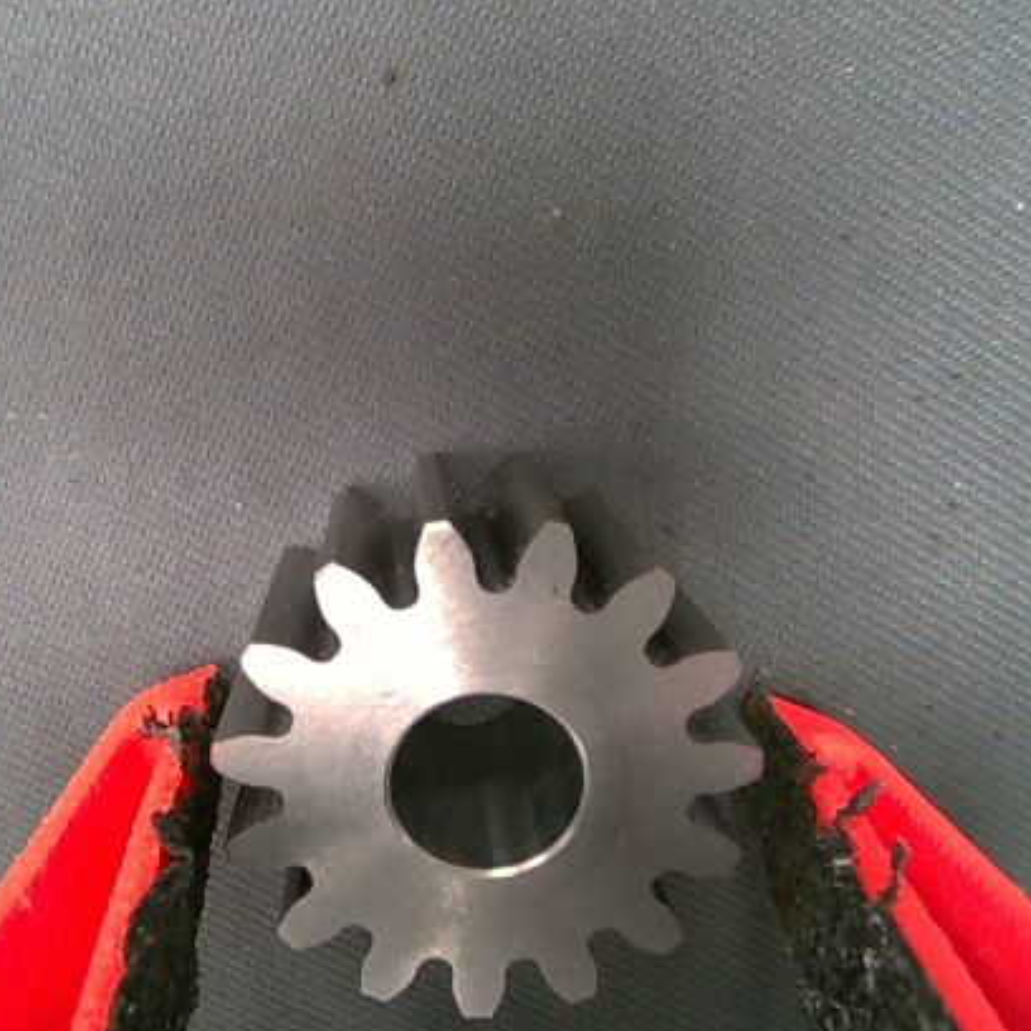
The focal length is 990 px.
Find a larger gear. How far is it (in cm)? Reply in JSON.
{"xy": [486, 766], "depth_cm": 8.7}
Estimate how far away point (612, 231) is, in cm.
9.3
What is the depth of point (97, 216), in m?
0.092
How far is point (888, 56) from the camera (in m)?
0.090
